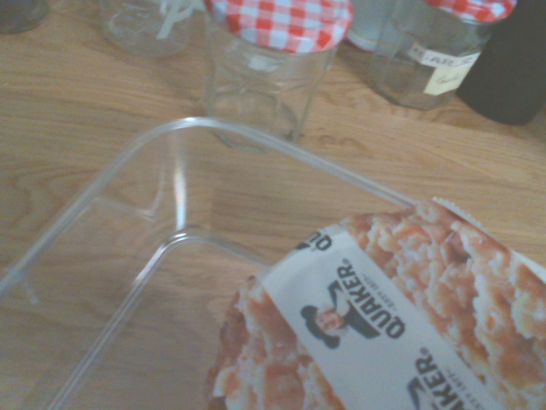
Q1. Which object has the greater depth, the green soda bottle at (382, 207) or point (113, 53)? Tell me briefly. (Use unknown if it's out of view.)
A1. unknown

